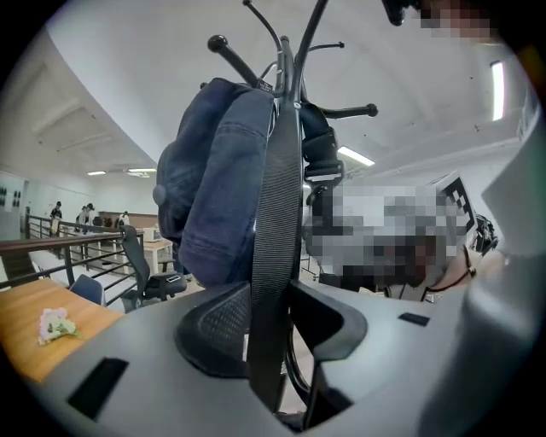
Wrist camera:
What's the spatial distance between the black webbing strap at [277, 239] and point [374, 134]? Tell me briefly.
Just about 14.1ft.
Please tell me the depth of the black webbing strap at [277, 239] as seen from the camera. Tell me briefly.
Maybe 0.3ft.
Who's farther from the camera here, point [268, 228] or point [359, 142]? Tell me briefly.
Point [359, 142] is the farther one.
